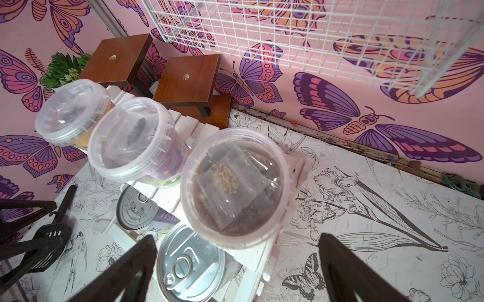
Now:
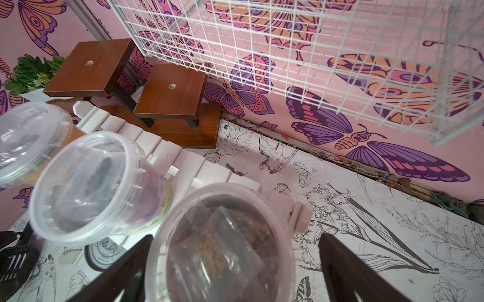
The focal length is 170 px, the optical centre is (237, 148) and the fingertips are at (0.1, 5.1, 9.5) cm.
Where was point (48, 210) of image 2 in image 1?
[100, 157]
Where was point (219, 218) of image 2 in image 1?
[234, 154]
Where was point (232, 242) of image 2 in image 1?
[244, 170]
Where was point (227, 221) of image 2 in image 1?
[240, 155]
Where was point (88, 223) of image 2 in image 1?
[131, 161]
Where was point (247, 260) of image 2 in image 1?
[256, 180]
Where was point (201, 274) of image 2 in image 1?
[220, 192]
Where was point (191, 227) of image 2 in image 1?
[211, 161]
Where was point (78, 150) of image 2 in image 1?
[118, 114]
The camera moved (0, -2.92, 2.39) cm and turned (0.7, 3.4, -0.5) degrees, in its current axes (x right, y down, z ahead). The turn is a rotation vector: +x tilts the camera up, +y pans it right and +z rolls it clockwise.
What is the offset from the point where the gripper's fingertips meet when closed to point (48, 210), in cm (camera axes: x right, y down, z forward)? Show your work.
Same point in image 1: (100, 157)
Lens distortion: small
With the camera's turn undone = (100, 157) rotated by (-0.7, -3.4, 0.5) degrees = (82, 158)
Parallax in y = 158 - 210 = -52 px
Pixels from centre = 158 - 148 = 10 px
Depth = (focal length * move down - pixels from centre * move ahead) / parallax = (170 * (-2.92) - 10 * 2.39) / (-52) = (-496.4 - 23.9) / (-52) = -520.3 / (-52) = 10.0 cm
Right of the camera ≈ -11.1 cm
Down from the camera ≈ 3.4 cm
Offset = (right, down, depth) - fingertips = (-11.1, 3.4, 10.0) - (0.1, 5.1, 9.5) = (-11.2, -1.7, 0.5) cm
Would closing now pinch that exact spot? no
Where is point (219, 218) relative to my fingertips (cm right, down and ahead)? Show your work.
Same point in image 1: (234, 154)
Lens distortion: small
With the camera's turn undone = (234, 154) rotated by (-0.7, -3.4, 0.5) degrees = (224, 156)
Parallax in y = 156 - 218 = -62 px
Pixels from centre = 156 - 148 = 8 px
Depth = (focal length * move down - pixels from centre * move ahead) / parallax = (170 * (-2.92) - 8 * 2.39) / (-62) = (-496.4 - 19.12) / (-62) = -515.52 / (-62) = 8.3 cm
Right of the camera ≈ -0.9 cm
Down from the camera ≈ 3.2 cm
Offset = (right, down, depth) - fingertips = (-0.9, 3.2, 8.3) - (0.1, 5.1, 9.5) = (-1.0, -1.9, -1.2) cm
Would closing now pinch that exact spot? no
